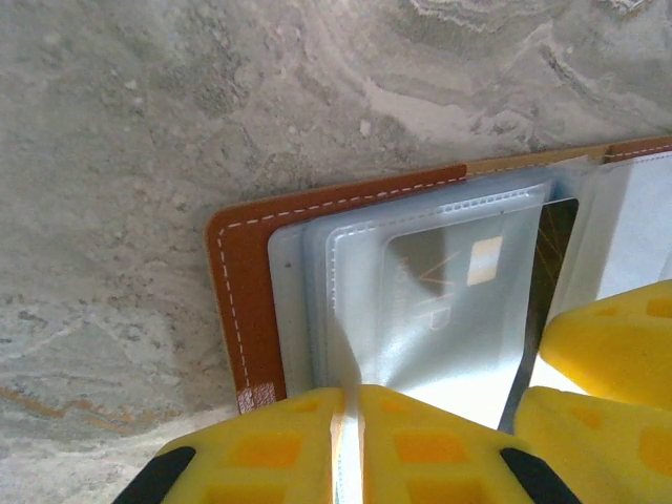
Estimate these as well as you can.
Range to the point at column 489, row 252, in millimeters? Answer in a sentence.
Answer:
Seen from the camera, the point at column 489, row 252 lies at a depth of 94 millimeters.
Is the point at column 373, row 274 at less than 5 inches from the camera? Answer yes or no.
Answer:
Yes.
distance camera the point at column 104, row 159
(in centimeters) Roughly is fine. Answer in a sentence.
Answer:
The range from the camera to the point at column 104, row 159 is 7 centimeters.
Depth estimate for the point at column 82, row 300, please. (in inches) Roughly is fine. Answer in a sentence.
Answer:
The point at column 82, row 300 lies at roughly 3 inches from the camera.
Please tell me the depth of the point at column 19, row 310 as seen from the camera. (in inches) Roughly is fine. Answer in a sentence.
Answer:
The estimated depth of the point at column 19, row 310 from the camera is 3 inches.
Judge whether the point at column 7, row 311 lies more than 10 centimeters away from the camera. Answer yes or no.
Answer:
No.
